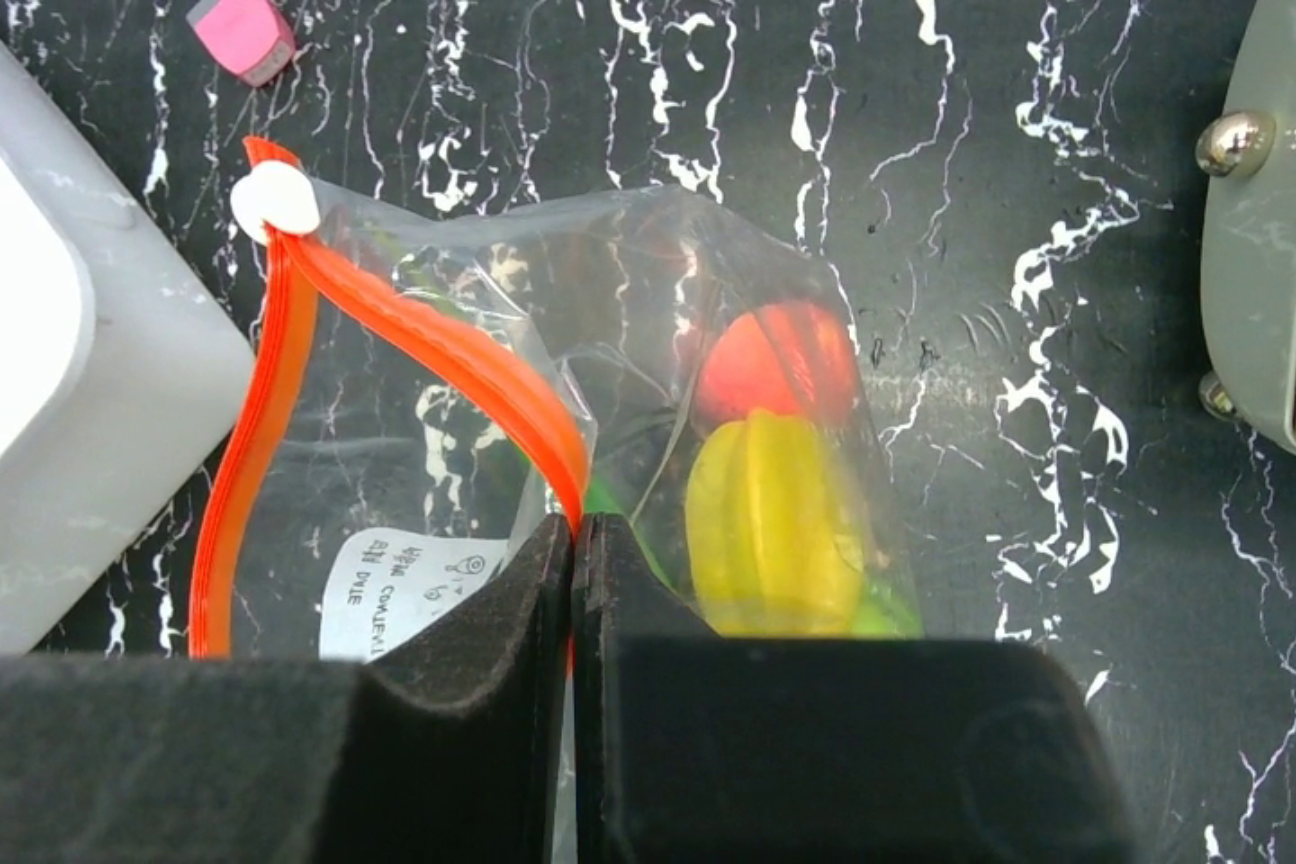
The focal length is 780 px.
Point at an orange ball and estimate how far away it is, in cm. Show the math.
Position in the image: (780, 364)
Endpoints: (704, 362), (855, 362)
Span in the image = 855 − 704 = 151 px
Real span ≈ 6.9 cm
Distance = focal length × real span ÷ span in the image = 780 × 6.9 ÷ 151 = 35.6 cm
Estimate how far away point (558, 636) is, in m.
0.12
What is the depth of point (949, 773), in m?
0.03
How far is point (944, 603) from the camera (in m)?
0.34
